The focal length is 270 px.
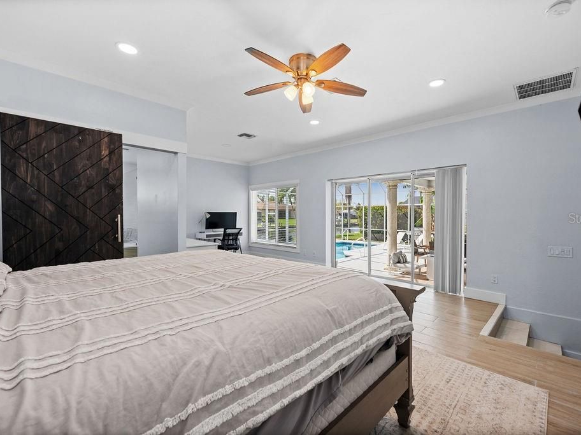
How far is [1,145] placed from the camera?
2.68 m

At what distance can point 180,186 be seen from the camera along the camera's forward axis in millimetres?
3856

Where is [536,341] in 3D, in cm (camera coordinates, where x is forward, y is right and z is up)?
(321, 303, -153)

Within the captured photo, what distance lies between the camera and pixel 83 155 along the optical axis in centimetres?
310

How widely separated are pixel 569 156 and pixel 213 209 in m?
6.71

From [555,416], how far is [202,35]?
3.76m

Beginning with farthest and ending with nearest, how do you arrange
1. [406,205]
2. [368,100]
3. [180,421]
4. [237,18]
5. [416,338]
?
1. [406,205]
2. [368,100]
3. [416,338]
4. [237,18]
5. [180,421]

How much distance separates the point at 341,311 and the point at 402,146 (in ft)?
13.6

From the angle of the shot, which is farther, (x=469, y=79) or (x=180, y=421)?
(x=469, y=79)

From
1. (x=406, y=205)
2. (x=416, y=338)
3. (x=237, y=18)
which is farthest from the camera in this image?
(x=406, y=205)

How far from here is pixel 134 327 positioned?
927 mm

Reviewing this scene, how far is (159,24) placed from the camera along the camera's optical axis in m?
2.24

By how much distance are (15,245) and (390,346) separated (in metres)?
3.41

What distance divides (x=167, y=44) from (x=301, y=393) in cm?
288

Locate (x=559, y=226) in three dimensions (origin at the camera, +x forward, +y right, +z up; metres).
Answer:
(3.13, 3.23, -0.10)

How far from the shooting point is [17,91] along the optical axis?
280cm

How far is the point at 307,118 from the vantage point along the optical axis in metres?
4.26

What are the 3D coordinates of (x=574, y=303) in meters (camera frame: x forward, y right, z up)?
(3.01, 3.28, -1.00)

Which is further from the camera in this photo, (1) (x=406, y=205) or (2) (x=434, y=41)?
(1) (x=406, y=205)

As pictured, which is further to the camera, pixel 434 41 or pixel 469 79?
pixel 469 79

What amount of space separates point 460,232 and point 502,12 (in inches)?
117

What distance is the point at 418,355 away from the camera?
238 cm

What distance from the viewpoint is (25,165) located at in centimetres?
278
